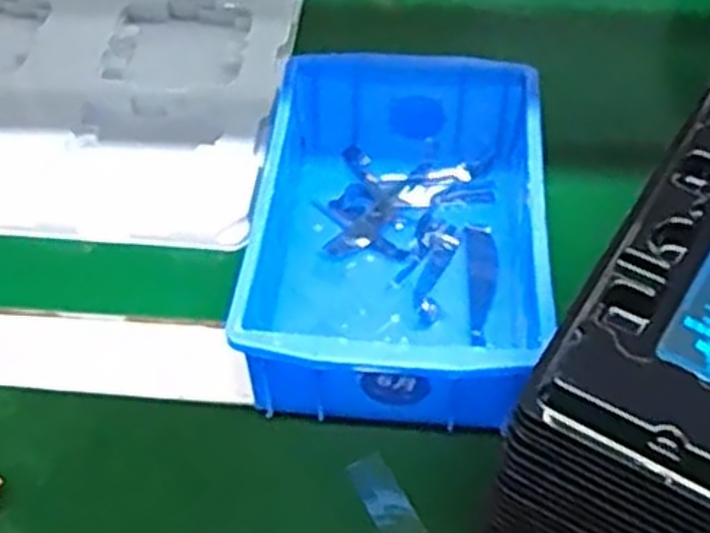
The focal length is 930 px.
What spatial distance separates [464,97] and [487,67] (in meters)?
0.02

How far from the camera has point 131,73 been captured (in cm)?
59.1

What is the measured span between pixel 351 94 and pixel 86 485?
0.815ft

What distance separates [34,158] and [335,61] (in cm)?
18.4

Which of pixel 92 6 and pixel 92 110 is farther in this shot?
pixel 92 6

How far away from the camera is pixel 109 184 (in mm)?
516

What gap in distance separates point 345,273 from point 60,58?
26.2 centimetres

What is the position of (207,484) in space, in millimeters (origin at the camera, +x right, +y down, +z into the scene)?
(-64, 95, 402)

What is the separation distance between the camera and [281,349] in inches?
14.63

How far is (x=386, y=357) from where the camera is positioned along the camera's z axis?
37.2 cm

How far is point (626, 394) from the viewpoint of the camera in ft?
0.93

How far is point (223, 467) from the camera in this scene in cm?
40.7

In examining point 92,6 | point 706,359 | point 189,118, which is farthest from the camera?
point 92,6

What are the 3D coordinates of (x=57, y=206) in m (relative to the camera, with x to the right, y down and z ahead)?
(-0.163, -0.033, 0.502)

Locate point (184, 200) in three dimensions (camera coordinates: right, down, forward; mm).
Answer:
(-94, -36, 507)

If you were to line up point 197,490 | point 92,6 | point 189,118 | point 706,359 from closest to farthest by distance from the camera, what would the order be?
point 706,359 → point 197,490 → point 189,118 → point 92,6

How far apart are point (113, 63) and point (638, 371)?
42.3 cm

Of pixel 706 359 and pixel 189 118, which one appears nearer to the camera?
pixel 706 359

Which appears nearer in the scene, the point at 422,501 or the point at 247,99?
the point at 422,501

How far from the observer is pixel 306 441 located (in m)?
0.41

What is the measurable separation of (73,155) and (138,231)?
3.02 inches

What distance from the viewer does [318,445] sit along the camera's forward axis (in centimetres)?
41.3

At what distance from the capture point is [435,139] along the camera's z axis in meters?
0.52
